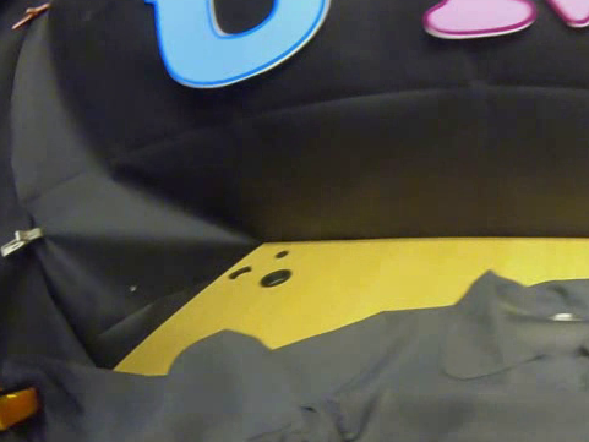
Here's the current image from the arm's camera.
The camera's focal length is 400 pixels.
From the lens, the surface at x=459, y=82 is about 41 centimetres away.
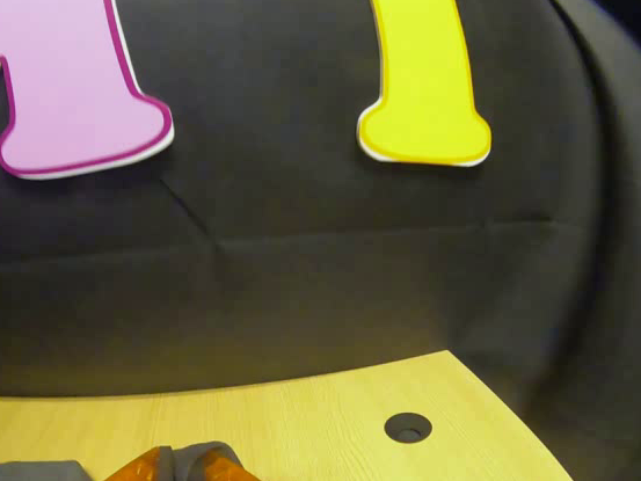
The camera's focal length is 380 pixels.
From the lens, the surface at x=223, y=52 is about 26 centimetres away.
